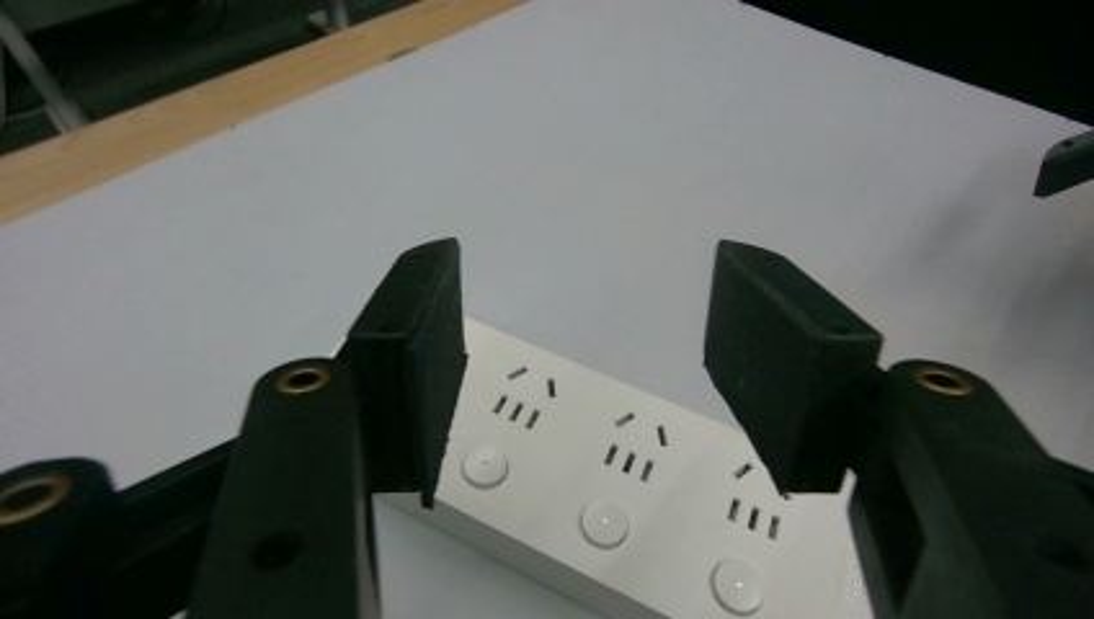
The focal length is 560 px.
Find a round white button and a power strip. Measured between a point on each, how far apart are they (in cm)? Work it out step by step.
Round white button: at (605, 522), depth ≈ 17.4 cm
Power strip: at (605, 488), depth ≈ 18.1 cm
Offset across the image ≈ 0.8 cm
Depth offset = 18.1 - 17.4 = 0.7 cm
Straight-line distance = √(offset across the image² + depth offset²) = √(0.8² + 0.7²) = 1.1 cm
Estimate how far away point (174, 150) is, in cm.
35.7
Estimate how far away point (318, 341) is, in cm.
25.1
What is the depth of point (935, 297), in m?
0.277
